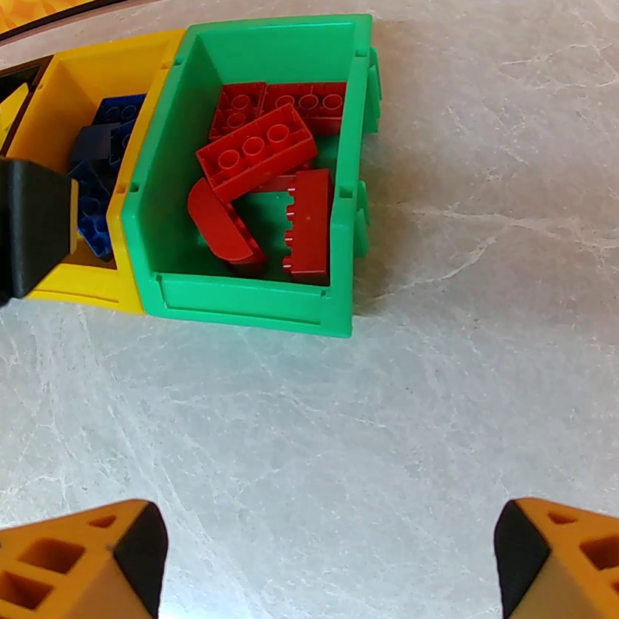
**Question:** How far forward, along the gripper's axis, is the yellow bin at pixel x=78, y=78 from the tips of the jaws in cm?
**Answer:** 29.8

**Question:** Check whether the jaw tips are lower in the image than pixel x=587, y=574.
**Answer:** no

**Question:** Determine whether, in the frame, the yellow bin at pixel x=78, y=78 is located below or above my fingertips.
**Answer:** above

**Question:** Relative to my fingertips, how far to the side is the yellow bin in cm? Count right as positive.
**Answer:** -18.4

